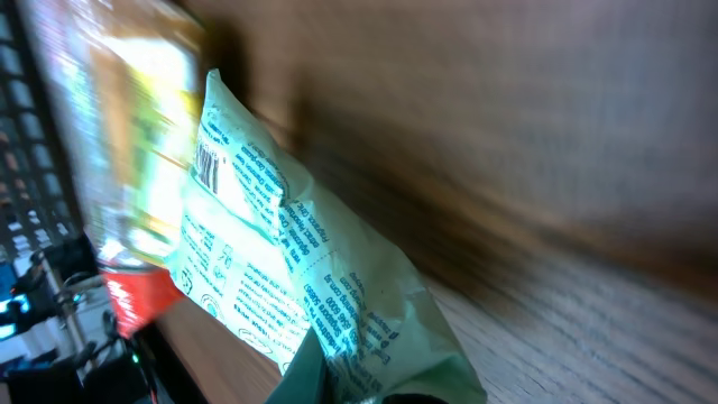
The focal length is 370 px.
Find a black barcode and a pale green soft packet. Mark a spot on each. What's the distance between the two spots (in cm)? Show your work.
Black barcode: at (205, 158), depth ≈ 10.8 cm
Pale green soft packet: at (389, 343), depth ≈ 7.1 cm
Gap in the image plane ≈ 6.5 cm
Depth gap = 10.8 - 7.1 = 3.7 cm
Straight-line distance = sqrt(gap in the image plane^2 + depth gap^2) = sqrt(6.5^2 + 3.7^2) = 7.5 cm
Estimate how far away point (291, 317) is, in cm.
9.6
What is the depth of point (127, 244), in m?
0.235
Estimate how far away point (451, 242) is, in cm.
12.1
